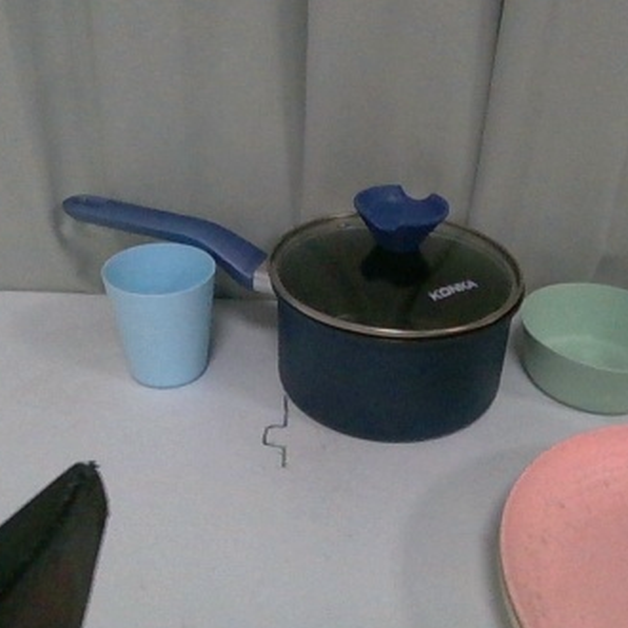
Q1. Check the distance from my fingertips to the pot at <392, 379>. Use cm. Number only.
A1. 36.5

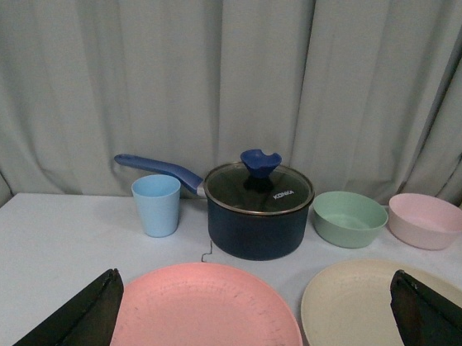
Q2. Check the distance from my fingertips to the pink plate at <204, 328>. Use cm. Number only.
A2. 31.6

